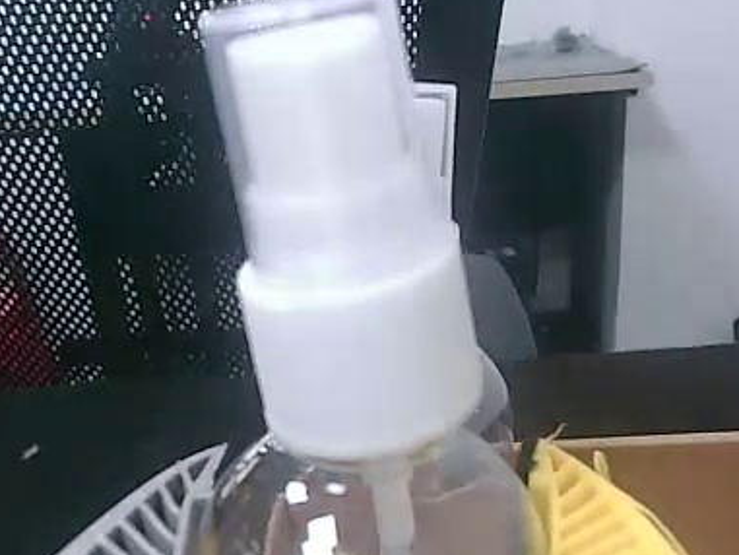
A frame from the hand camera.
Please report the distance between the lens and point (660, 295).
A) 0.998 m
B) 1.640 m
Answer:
B
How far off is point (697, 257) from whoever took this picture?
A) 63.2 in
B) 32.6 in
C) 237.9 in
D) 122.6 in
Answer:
A
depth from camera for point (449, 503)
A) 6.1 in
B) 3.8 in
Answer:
B
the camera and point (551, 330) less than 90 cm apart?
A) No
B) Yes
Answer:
A
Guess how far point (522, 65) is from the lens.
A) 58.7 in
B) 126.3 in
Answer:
A
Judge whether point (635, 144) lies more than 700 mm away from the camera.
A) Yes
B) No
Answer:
A
